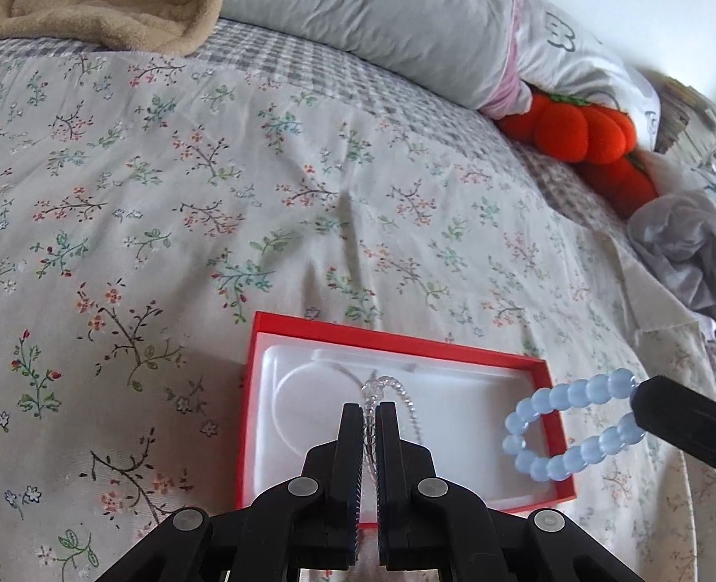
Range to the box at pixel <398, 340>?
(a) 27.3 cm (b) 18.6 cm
b

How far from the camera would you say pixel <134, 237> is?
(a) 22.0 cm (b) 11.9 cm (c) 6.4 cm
a

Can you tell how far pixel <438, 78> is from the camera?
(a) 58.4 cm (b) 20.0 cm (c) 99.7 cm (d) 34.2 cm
a

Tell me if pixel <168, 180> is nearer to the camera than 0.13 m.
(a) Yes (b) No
b

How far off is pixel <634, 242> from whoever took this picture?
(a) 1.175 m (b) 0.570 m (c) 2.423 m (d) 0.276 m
b

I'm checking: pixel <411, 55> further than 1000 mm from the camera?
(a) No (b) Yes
a

